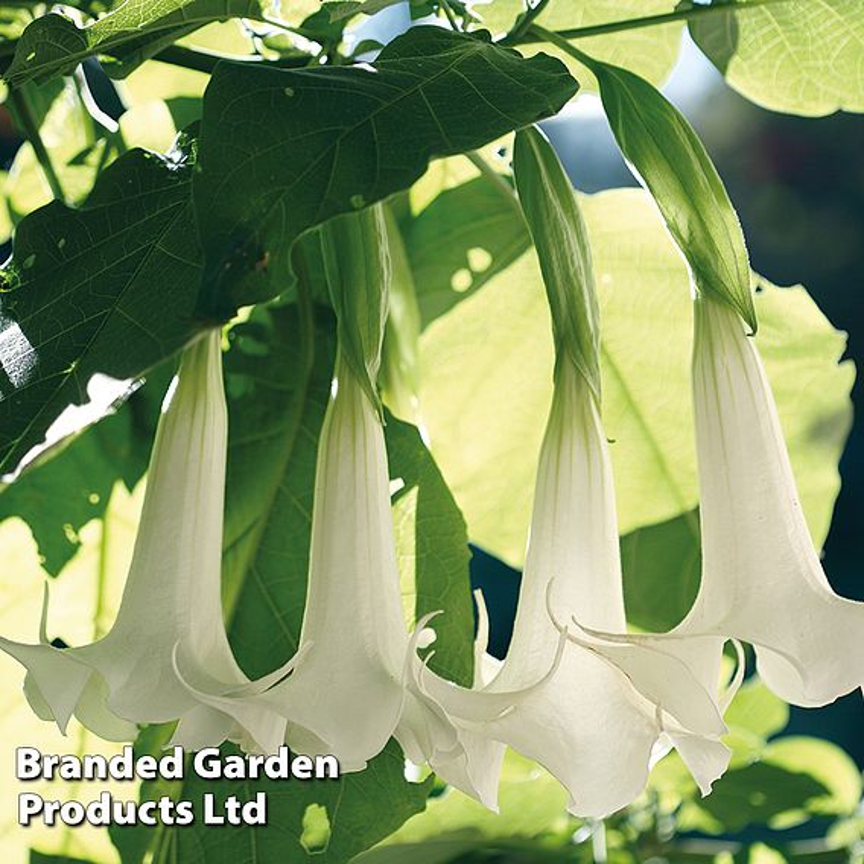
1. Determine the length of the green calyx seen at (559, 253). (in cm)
11.8 cm
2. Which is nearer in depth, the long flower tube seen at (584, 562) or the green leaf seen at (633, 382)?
the long flower tube
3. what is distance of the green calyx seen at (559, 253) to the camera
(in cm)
81.7 cm
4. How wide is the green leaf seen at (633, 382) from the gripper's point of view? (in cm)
24.8 cm
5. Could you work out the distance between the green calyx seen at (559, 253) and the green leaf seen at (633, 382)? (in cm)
30.1 cm
